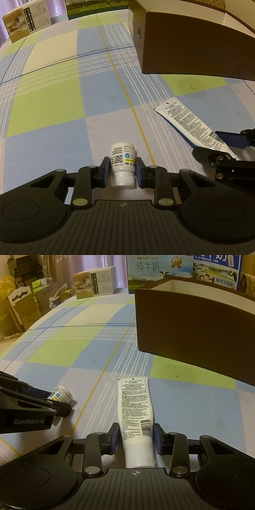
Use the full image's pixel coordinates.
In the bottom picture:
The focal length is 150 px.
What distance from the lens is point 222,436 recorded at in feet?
0.491

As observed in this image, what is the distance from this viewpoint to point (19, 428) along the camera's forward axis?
0.276 feet

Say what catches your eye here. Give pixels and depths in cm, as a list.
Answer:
- tan product carton (94,282): 55.8 cm
- tube (134,404): 16.6 cm
- bottle (62,393): 18.7 cm
- open brown box (206,332): 18.9 cm

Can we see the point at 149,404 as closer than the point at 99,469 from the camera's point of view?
No

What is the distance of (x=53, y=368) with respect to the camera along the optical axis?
272 mm

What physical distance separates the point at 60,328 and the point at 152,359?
12.24 inches

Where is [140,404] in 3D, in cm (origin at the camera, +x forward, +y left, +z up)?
(16.6, -1.4, -2.5)

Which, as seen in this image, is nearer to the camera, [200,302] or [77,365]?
[200,302]

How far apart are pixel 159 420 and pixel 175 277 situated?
0.392m

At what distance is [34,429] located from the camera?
0.329 feet

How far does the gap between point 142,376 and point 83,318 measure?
326 mm

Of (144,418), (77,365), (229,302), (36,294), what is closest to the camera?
(144,418)

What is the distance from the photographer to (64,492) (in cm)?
4.0

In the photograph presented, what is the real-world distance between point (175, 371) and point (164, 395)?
0.180 feet

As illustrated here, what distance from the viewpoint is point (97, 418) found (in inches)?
7.35

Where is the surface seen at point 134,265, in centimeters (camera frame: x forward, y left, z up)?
(48.1, -2.2, 48.6)

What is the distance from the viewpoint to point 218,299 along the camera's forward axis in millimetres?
313

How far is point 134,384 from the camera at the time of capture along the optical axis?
0.672 feet
